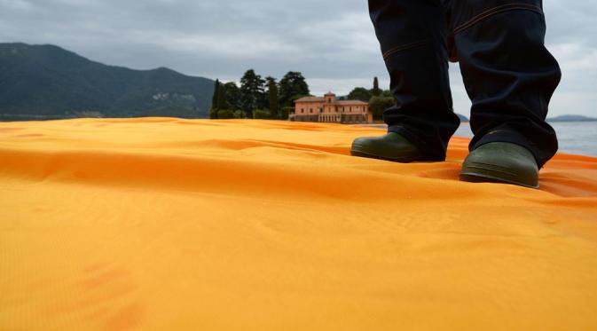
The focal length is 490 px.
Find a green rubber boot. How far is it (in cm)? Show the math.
Position in the image: (501, 165)
Edges: (463, 163), (538, 168)
Size in pixels = √((538 - 463)² + (168 - 163)²) = 75 px
Real size ≈ 12.3 cm
Depth = focal length × real size / size in pixels = 490 × 12.3 / 75 = 80.4 cm
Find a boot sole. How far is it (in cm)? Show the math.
Position in the image: (490, 179)
Edges: (459, 175), (538, 185)
Size in pixels = √((538 - 459)² + (185 - 175)²) = 80 px
Real size ≈ 13.2 cm
Depth = focal length × real size / size in pixels = 490 × 13.2 / 80 = 80.8 cm
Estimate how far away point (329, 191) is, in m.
0.792
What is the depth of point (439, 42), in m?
0.868
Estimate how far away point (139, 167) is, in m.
0.804
